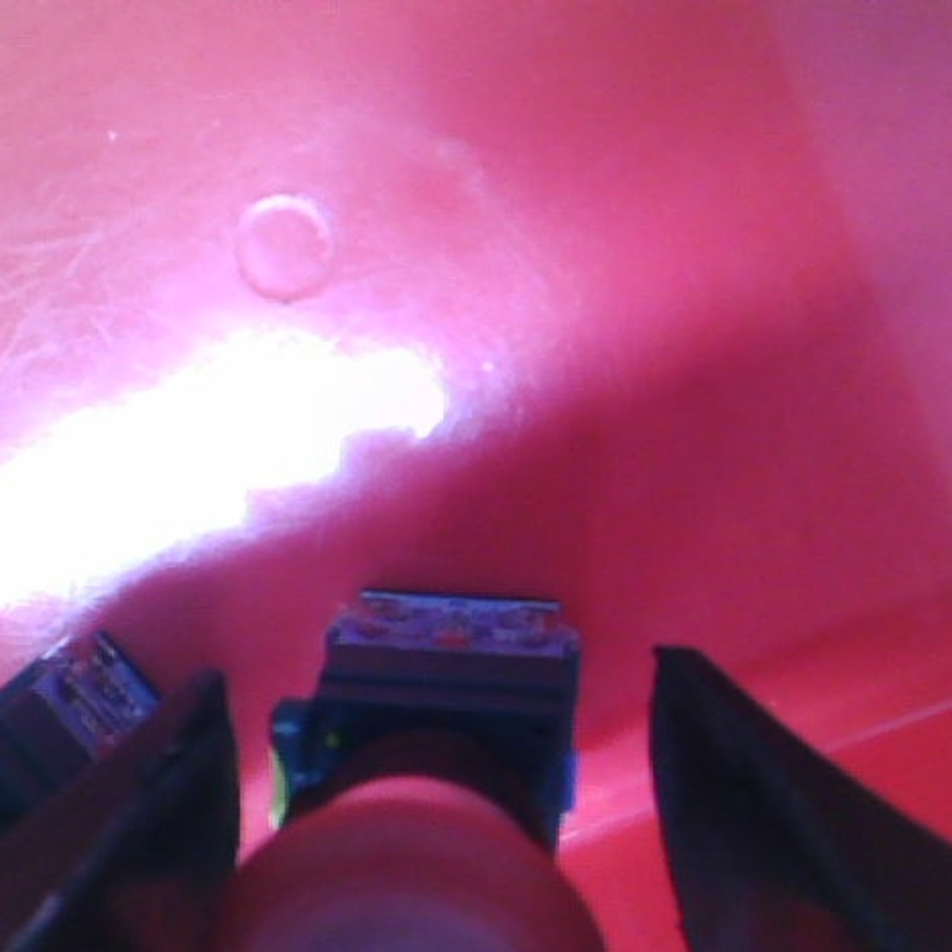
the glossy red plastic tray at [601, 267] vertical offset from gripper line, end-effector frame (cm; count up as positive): 5
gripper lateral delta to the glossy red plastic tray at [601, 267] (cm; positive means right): 2
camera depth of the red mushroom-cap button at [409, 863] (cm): 8
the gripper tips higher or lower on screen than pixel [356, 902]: higher
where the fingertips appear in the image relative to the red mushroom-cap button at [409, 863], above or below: above
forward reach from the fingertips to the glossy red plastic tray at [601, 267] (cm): 6
